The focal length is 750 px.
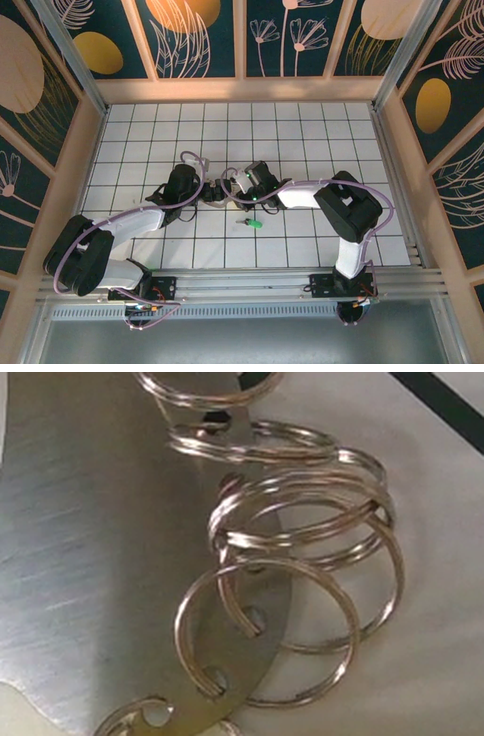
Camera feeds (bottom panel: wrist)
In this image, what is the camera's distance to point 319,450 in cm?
10.4

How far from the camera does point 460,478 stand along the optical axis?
0.103 m

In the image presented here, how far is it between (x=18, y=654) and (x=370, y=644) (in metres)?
0.050

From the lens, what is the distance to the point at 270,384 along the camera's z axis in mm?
108

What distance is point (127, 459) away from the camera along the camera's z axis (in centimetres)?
10.9

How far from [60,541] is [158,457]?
0.063 feet

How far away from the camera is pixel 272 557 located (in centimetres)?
10.2

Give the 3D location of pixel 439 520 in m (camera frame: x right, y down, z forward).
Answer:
(0.026, -0.005, 0.102)

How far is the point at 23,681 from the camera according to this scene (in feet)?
0.349

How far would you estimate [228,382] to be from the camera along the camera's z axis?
0.355 feet

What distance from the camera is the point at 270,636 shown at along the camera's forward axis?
0.333ft

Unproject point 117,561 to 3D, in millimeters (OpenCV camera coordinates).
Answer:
(-18, 1, 107)

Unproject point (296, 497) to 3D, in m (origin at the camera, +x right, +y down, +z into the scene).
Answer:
(0.007, -0.008, 0.104)

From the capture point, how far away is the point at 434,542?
10.2cm

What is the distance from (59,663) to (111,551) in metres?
0.018

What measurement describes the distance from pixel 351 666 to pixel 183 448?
1.50 inches

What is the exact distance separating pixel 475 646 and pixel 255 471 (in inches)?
1.45
